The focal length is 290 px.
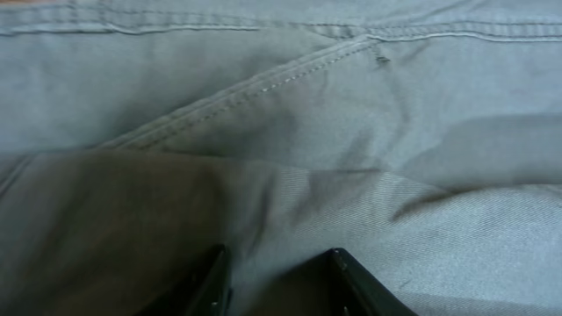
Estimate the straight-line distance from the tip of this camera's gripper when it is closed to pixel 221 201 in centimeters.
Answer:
2.8

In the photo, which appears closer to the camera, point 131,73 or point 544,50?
point 131,73

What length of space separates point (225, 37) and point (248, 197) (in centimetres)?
6.7

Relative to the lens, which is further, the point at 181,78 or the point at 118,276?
the point at 181,78

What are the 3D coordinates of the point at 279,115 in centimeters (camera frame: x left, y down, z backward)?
(0.1, -1.7, -11.0)

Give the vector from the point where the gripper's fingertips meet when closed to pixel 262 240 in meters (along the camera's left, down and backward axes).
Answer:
(0.006, -0.007, 0.000)

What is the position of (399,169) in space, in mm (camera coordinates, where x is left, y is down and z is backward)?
(-47, 4, -113)

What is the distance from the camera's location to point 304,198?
3.99 inches

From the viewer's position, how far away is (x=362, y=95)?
0.387 feet

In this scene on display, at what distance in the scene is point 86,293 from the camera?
89 mm

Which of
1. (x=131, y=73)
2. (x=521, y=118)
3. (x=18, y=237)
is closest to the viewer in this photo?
(x=18, y=237)

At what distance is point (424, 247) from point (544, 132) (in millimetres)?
89

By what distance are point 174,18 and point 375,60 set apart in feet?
0.284

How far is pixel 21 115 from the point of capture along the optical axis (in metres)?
0.098

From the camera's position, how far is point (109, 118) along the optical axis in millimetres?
106

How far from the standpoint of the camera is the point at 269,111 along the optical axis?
4.32 inches

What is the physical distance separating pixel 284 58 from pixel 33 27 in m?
0.093

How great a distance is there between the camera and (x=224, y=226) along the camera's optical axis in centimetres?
9.6

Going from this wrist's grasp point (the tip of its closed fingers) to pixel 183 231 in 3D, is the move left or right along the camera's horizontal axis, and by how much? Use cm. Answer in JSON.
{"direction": "left", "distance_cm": 3.2}

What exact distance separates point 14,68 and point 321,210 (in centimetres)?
12.1

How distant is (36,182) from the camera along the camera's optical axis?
0.092 m

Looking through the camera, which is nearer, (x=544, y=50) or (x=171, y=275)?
(x=171, y=275)

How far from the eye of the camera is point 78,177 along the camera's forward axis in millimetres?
95

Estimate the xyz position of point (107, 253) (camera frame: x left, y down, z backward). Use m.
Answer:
(0.056, 0.030, -0.091)

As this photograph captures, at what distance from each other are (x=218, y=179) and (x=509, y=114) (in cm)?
13.6

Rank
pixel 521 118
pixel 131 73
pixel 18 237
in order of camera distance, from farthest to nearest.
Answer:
pixel 521 118, pixel 131 73, pixel 18 237
